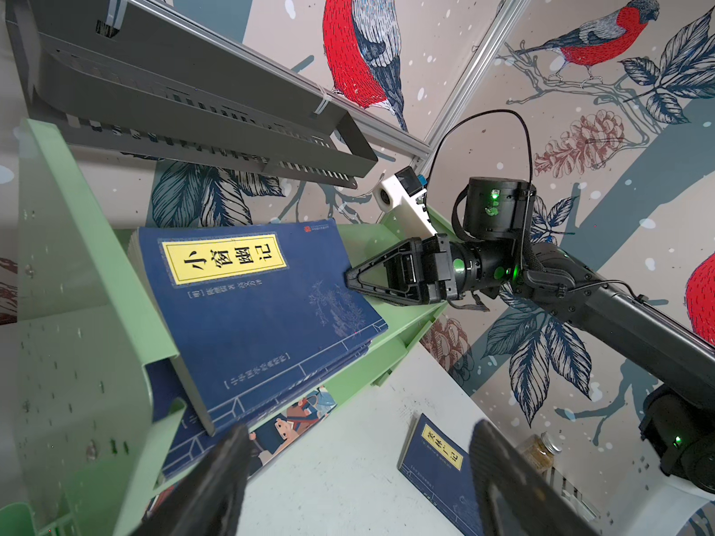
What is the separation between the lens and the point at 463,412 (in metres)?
0.757

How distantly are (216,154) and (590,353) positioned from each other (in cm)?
82.5

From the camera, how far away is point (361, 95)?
1.996ft

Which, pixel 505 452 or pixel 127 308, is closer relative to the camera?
pixel 505 452

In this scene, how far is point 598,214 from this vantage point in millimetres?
645

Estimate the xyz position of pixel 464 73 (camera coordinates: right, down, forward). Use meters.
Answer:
(0.275, -0.470, 0.764)

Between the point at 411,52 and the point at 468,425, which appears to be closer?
the point at 411,52

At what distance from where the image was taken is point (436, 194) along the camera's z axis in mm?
874

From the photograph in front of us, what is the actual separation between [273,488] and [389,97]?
0.709 m

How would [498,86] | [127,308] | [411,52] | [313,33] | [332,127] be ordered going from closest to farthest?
[127,308], [313,33], [332,127], [411,52], [498,86]

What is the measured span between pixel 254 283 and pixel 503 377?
0.786 meters

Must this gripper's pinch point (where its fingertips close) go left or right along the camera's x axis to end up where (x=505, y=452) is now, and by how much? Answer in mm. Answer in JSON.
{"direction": "right", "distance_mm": 39}

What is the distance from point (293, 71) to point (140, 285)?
0.430 metres

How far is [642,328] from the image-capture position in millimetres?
316

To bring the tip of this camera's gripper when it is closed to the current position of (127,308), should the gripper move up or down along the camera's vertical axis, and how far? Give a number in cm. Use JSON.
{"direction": "up", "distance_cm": 3.4}

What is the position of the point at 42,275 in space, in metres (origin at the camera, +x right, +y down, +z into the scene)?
(-0.191, 0.004, 0.183)

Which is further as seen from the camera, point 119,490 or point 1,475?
point 1,475

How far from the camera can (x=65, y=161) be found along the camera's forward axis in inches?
6.36

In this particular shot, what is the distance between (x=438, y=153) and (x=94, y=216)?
2.773 feet

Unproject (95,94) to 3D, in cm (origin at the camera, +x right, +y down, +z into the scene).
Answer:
(-18.8, -11.6, 21.4)

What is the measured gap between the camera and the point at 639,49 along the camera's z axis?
1.899 ft

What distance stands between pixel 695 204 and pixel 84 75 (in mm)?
888

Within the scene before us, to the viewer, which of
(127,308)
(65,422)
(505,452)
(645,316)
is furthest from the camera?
(645,316)

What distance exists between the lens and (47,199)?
16.0 cm

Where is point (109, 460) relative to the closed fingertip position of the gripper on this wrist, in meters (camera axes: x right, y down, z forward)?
(-0.113, 0.033, 0.045)

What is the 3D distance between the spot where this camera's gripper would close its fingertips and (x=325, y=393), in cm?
32.2

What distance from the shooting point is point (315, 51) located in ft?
1.602
